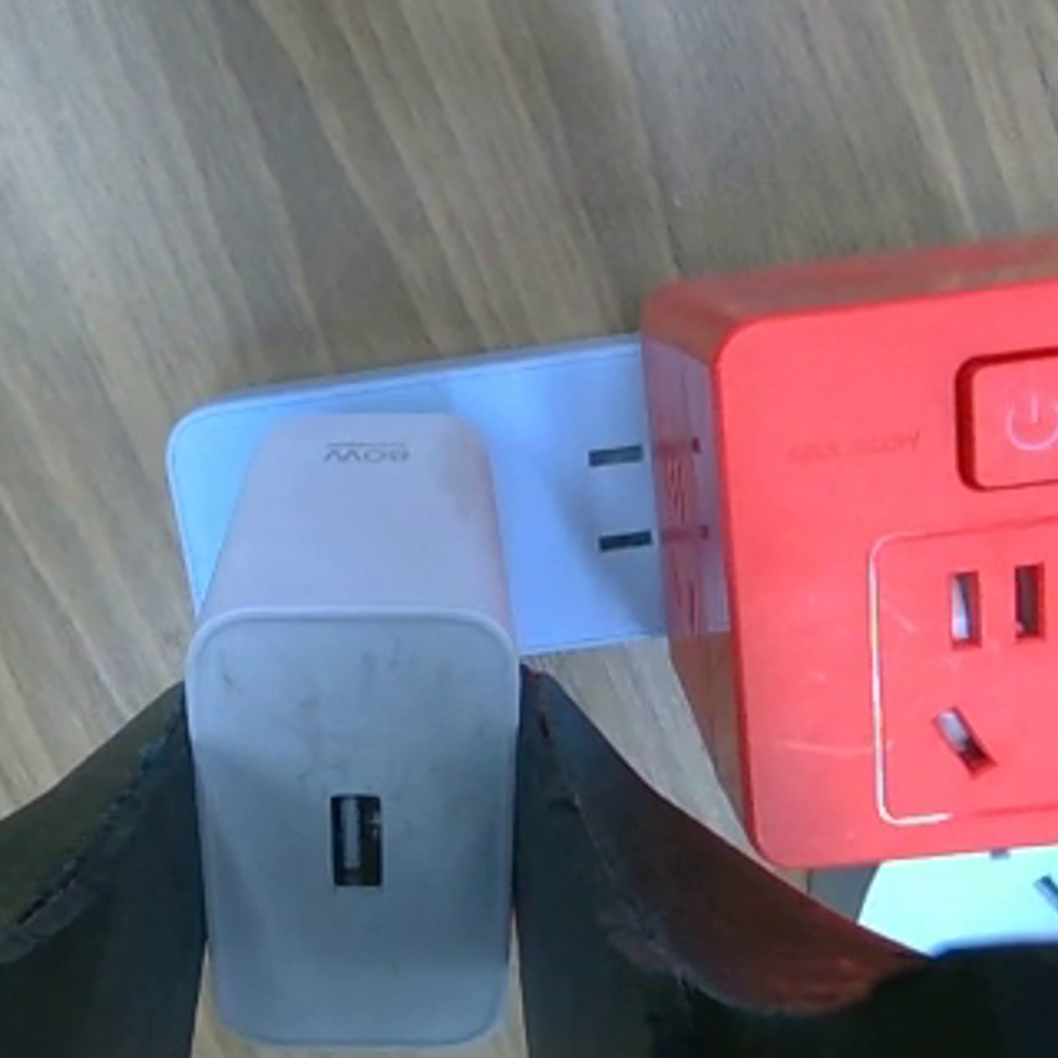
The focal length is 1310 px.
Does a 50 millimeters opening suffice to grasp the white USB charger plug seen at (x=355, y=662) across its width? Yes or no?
yes
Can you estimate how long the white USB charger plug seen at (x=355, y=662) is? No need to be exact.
0.07 meters
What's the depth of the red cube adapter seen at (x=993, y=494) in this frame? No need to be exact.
0.13 meters
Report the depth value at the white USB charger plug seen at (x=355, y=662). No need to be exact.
0.12 meters
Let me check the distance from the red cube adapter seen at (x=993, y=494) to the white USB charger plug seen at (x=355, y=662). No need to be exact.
0.07 meters
